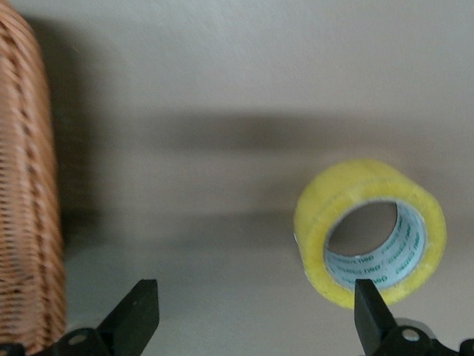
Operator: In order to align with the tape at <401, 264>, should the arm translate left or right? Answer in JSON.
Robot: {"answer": "right"}
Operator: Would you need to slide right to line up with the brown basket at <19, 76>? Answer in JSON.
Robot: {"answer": false}
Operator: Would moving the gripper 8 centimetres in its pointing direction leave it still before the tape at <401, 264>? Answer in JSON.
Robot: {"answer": true}
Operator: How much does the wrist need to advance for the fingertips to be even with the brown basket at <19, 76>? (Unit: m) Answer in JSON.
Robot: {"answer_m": 0.017}
